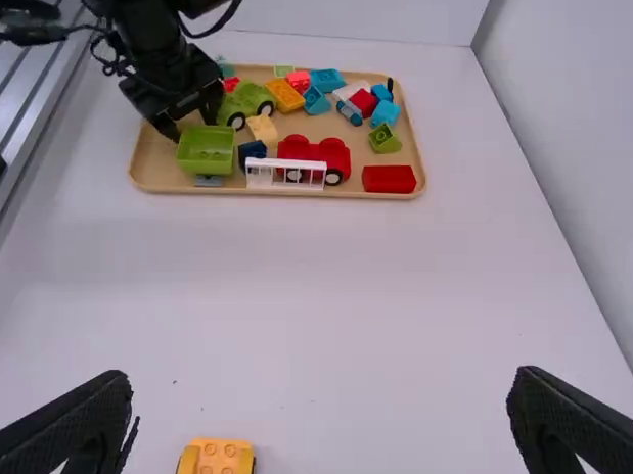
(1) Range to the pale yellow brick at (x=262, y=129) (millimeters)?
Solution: approximately 542 mm
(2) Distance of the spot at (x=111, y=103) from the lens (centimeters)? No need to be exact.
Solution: approximately 57 cm
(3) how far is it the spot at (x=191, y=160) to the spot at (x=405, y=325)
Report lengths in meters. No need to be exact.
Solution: approximately 0.31 m
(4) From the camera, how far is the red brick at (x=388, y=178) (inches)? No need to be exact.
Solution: approximately 20 in
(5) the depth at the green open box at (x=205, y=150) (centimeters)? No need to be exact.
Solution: approximately 50 cm
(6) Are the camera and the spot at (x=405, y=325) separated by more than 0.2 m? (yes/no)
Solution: yes
